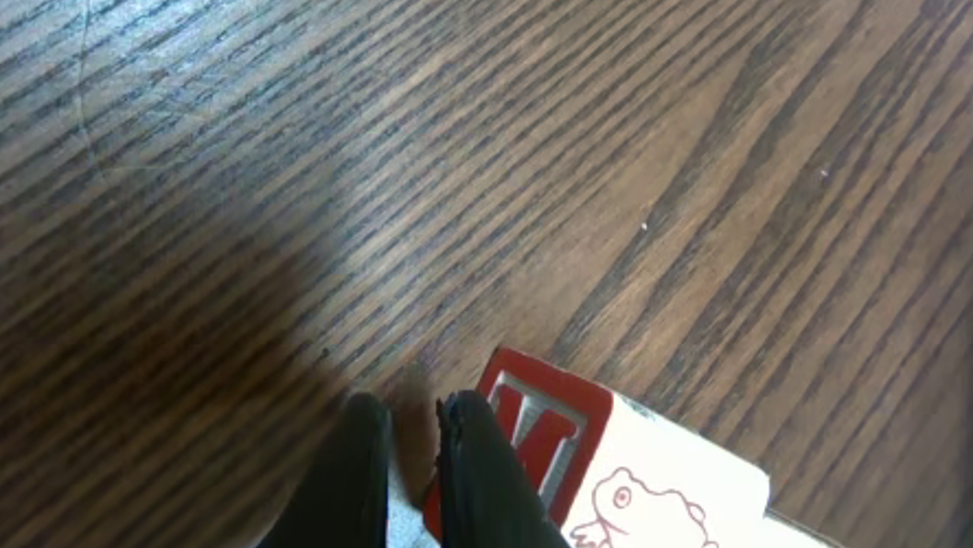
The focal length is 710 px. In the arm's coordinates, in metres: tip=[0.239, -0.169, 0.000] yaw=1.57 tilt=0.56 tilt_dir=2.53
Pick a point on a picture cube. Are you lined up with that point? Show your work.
Picture cube: pixel (645, 485)
Spot straight below the gripper: (371, 401)
Error right in the image ≈ 0.027 m
Error up in the image ≈ -0.004 m
Image right, in the arm's axes = (cos(yaw), sin(yaw)) = (cos(1.57), sin(1.57)) = (0.001, 1.000)
Image up, in the arm's axes = (-sin(yaw), cos(yaw)) = (-1.000, 0.001)
Move = error right * image right + error up * image up = 0.027 * (0.001, 1.000) + (-0.004) * (-1.000, 0.001) = (0.004, 0.027) m
Goal = tip + move = (0.239, -0.169) + (0.004, 0.027) = (0.243, -0.142) m
Length of the move = sqrt(0.004^2 + 0.027^2) = 0.027 m
Lined up (within 0.02 m)? 0.027 >= 0.02, so no
